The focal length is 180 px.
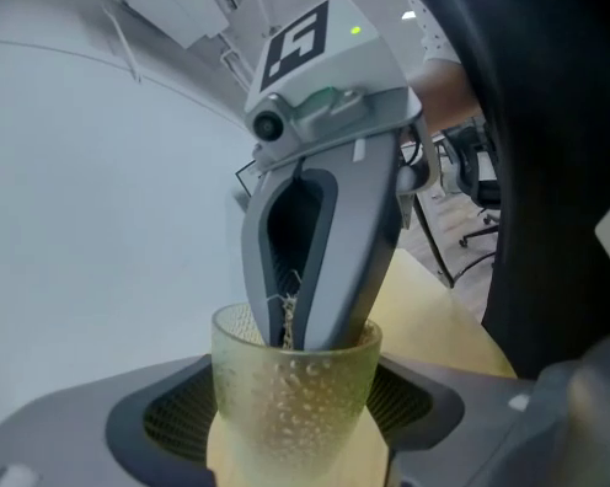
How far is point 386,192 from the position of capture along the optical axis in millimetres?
81

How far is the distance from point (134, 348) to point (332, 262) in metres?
0.495

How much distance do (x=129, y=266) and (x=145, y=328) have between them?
0.173 metres

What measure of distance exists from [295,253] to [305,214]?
0.088 feet

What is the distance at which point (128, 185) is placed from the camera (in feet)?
1.484

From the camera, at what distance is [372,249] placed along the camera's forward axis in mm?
78

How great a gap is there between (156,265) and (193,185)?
519mm

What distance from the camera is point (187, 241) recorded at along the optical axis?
0.614 meters

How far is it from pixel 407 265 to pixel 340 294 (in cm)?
37.2

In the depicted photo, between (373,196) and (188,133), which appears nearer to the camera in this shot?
(373,196)

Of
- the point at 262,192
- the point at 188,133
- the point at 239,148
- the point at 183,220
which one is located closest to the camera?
the point at 262,192

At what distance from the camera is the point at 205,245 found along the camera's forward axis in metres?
0.705

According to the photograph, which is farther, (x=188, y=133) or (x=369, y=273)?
(x=188, y=133)

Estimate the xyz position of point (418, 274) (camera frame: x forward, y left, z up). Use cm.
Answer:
(33.7, -22.7, -5.8)

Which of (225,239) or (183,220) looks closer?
(183,220)

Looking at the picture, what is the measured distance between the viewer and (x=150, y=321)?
0.350 m

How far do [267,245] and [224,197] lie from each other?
1.085 metres

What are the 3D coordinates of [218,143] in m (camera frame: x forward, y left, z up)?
(1.383, 0.710, 0.865)

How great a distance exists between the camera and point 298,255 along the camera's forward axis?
4.70 inches

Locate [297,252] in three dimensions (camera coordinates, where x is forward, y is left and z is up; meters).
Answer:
(0.120, 0.005, -0.006)

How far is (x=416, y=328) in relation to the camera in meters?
0.238

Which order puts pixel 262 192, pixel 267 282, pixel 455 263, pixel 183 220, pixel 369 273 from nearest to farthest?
pixel 369 273 < pixel 267 282 < pixel 262 192 < pixel 183 220 < pixel 455 263

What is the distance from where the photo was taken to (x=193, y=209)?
2.409 feet
